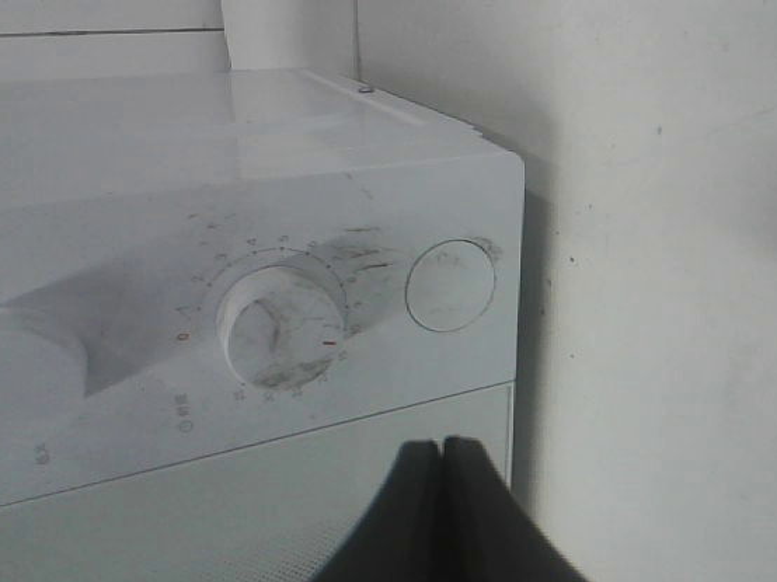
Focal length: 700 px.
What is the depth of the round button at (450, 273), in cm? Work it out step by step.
True size ≈ 3.4 cm
Edges: (450, 241), (450, 331)
Apparent size = 331 − 241 = 90 px
Depth = focal length × true size ÷ apparent size = 700 × 3.4 ÷ 90 = 26.4 cm
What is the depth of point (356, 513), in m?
0.276
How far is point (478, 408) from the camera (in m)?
0.280
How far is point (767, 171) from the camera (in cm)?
17.2
